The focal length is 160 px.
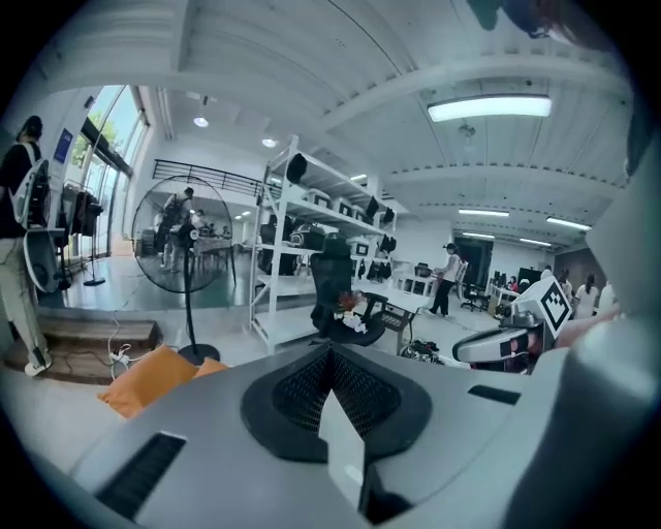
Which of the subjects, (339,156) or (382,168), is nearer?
(339,156)

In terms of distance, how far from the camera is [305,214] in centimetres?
178.0

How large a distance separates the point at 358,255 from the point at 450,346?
1.808 meters

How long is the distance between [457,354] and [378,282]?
91.32 inches

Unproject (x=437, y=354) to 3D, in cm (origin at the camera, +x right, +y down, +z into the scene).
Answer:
(127.5, 105.8, 148.1)

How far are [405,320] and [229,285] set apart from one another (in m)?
2.561

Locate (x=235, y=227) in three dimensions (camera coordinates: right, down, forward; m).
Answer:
(-4.175, -1.688, 6.299)

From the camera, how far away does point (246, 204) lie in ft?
21.173

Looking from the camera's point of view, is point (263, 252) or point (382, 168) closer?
point (263, 252)

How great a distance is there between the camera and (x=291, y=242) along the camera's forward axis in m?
1.577

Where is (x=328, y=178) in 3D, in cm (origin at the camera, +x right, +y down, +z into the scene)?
(-0.4, -96.3, 159.1)

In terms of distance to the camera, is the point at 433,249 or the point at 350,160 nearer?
the point at 350,160

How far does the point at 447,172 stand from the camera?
219.6 centimetres

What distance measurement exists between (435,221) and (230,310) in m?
5.982

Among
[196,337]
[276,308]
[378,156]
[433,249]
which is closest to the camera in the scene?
[196,337]

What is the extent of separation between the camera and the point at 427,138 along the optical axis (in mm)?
1711

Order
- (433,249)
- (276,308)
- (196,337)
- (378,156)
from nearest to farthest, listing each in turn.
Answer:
1. (196,337)
2. (276,308)
3. (378,156)
4. (433,249)

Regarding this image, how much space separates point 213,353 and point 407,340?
221.2 cm

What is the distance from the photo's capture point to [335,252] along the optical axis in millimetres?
1468

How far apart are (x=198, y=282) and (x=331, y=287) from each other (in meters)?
1.083

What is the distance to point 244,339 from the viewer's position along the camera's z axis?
1511mm

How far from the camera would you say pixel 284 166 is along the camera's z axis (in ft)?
4.657

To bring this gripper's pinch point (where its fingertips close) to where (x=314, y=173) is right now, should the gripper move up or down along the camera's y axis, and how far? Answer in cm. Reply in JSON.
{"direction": "up", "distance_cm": 103.2}

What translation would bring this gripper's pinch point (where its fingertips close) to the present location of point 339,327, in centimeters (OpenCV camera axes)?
(7.4, 45.6, 112.7)

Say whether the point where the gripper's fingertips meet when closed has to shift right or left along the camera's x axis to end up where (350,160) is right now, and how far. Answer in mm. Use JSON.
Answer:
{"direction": "right", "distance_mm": 349}

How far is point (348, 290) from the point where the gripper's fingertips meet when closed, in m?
1.476

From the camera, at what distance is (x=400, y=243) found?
5387mm
